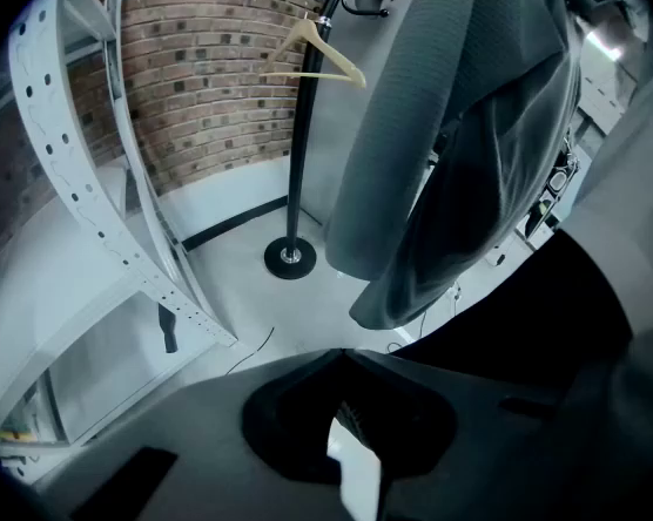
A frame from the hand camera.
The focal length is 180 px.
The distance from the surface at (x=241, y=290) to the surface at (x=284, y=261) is twenty-one centimetres.
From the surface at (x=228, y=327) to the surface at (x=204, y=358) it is fourteen centimetres.
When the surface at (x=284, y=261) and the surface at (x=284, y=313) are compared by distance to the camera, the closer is the surface at (x=284, y=313).
